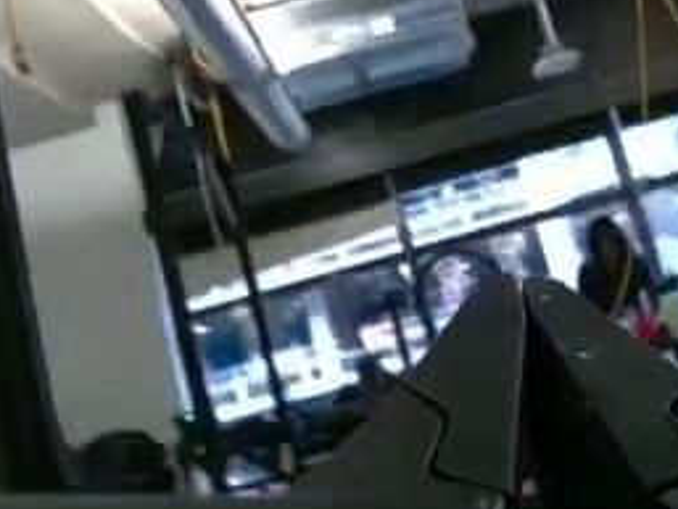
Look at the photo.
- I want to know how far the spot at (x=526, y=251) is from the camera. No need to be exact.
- 4.8 metres
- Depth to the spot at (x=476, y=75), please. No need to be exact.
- 5.0 metres
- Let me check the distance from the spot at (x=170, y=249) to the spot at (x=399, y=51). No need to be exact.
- 1.6 metres
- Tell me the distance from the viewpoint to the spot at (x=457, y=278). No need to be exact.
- 4.9 metres
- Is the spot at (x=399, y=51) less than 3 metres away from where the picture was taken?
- No
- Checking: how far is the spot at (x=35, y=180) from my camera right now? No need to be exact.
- 4.6 metres
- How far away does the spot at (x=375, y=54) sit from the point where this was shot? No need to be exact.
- 4.7 metres
